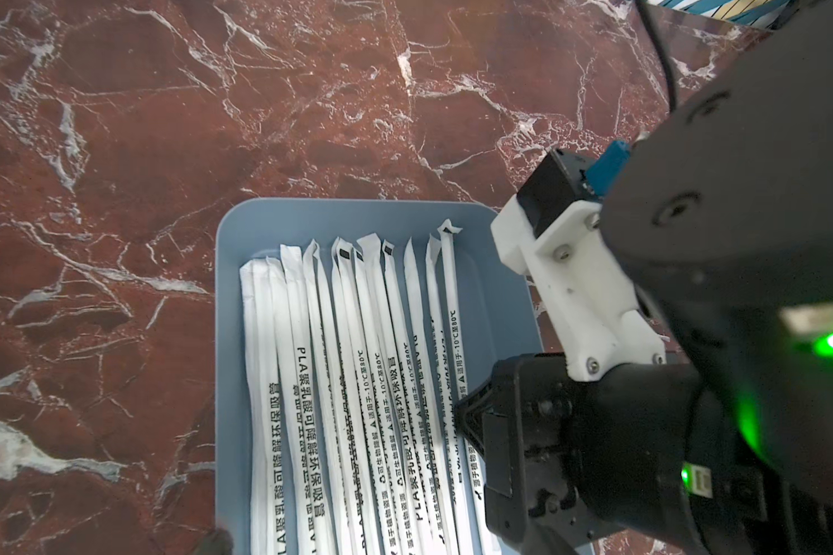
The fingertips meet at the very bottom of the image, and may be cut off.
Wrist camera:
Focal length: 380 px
the grey-blue storage box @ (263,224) camera range: 23cm.
the grey-blue storage box L/R of the jaws: Left.
